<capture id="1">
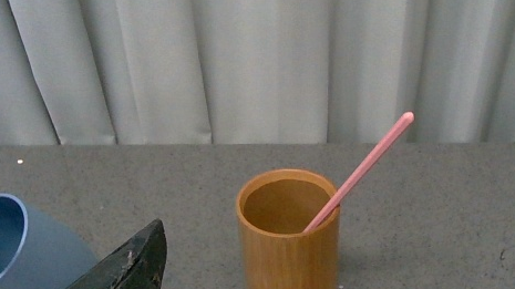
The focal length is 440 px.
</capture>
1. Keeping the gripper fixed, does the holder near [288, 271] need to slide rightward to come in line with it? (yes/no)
yes
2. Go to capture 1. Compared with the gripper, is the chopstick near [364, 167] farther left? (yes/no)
no
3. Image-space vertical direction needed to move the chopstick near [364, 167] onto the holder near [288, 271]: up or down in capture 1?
down
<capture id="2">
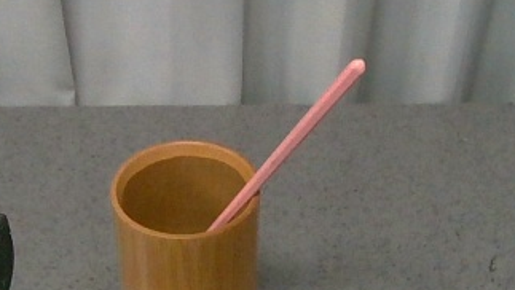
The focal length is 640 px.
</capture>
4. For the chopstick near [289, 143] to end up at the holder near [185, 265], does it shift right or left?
left
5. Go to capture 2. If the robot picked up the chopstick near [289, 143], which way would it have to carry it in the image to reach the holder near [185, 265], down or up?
down
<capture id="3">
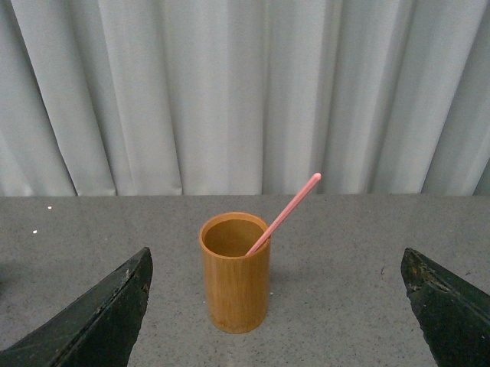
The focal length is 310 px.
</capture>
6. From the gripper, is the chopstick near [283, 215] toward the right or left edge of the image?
right
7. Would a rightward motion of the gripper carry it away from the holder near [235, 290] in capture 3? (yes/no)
yes
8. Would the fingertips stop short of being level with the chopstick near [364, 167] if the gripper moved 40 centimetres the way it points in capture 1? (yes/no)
no
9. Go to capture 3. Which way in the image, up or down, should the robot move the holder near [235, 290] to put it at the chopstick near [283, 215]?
up
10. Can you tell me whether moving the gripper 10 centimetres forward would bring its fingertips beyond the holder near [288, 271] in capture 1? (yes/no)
no
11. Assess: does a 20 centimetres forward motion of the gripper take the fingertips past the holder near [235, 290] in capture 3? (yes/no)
yes
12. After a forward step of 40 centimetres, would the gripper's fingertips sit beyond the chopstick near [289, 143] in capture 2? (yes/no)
yes
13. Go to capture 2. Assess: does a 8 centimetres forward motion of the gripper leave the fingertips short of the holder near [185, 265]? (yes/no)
yes
